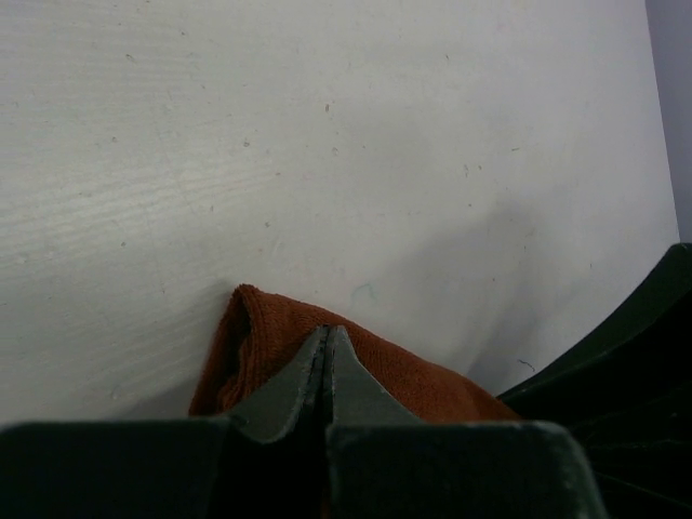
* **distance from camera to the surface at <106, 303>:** 12.2 cm
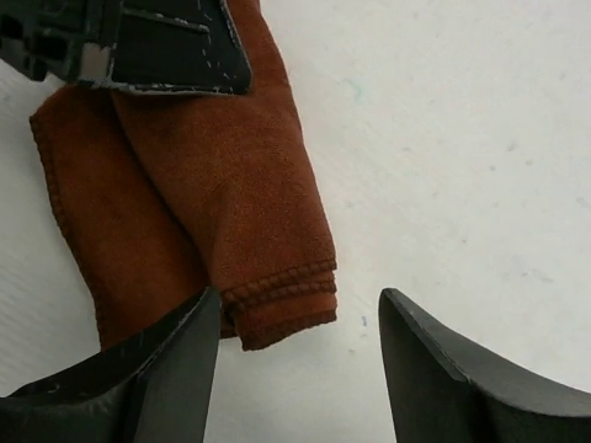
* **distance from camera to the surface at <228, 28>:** 18.5 cm
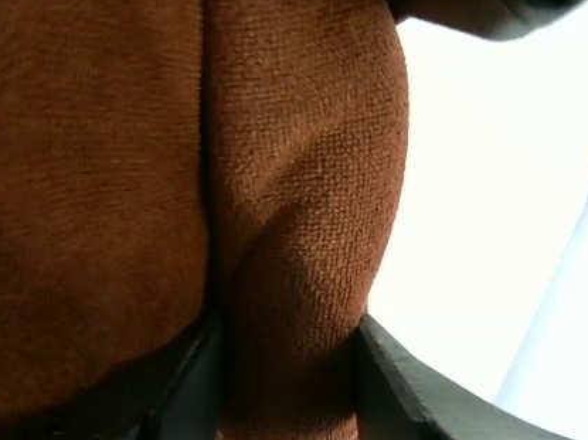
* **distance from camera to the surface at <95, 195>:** 9.8 cm
